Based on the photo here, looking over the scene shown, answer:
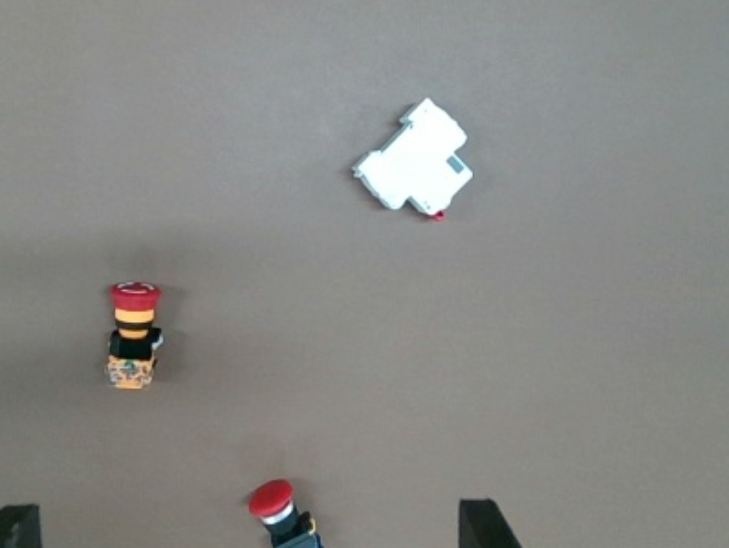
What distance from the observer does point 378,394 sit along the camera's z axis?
58.6cm

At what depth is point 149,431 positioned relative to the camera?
0.560m

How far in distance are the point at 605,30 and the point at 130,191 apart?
0.392 metres

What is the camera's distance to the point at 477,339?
0.592 metres

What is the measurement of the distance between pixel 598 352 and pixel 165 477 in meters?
0.371

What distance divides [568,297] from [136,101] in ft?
1.241

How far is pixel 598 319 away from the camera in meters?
0.605

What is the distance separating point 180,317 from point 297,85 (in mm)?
203

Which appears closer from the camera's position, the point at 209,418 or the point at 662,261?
the point at 209,418

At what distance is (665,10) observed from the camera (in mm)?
574

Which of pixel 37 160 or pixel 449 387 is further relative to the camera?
pixel 449 387

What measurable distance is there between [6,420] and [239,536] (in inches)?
8.30

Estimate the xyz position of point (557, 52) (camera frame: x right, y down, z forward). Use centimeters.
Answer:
(15.0, -17.4, 56.6)

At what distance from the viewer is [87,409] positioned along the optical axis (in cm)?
54.9

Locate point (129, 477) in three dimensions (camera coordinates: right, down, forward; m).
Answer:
(-0.191, 0.165, 0.563)

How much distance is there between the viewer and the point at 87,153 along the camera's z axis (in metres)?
0.520

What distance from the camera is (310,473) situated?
1.925 feet

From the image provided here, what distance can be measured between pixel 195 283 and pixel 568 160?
0.313 meters

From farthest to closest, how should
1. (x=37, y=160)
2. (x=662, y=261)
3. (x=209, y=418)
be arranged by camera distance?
(x=662, y=261), (x=209, y=418), (x=37, y=160)

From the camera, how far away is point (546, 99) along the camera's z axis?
0.571 m

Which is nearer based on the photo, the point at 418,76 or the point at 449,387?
the point at 418,76

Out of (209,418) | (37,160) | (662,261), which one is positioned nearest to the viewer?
(37,160)

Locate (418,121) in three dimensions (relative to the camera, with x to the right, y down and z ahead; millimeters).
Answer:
(39, -112, 523)
